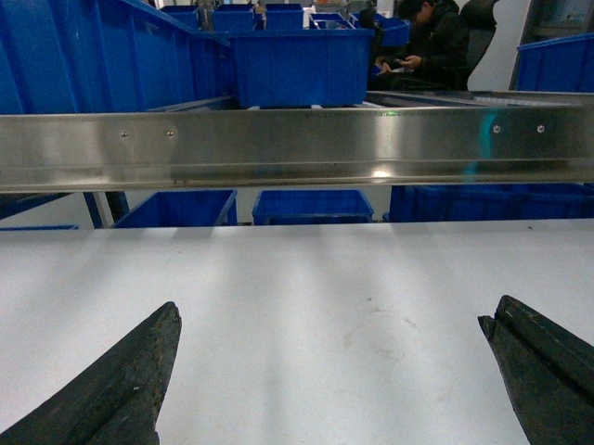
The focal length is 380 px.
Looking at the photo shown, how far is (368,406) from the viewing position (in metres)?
0.310

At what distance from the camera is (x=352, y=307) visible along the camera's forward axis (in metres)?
0.413

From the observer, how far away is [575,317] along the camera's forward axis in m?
0.401

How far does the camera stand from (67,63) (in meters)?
0.438

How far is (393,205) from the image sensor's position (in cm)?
108.2

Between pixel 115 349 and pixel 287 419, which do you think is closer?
pixel 115 349

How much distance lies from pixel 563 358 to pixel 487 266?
439mm

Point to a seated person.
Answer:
(432,52)

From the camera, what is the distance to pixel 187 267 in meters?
0.484

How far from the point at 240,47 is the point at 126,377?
92.9cm

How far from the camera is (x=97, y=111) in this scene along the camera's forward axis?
46.8 cm

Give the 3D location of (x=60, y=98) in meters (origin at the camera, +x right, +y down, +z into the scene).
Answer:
(-0.298, -0.165, 0.454)

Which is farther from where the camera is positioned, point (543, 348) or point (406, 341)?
point (406, 341)

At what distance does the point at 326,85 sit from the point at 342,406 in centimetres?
78.9

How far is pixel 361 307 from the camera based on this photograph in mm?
413

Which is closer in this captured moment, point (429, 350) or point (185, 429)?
point (185, 429)

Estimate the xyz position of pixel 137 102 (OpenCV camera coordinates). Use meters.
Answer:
(-0.249, -0.195, 0.556)

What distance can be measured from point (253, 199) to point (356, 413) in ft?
4.176
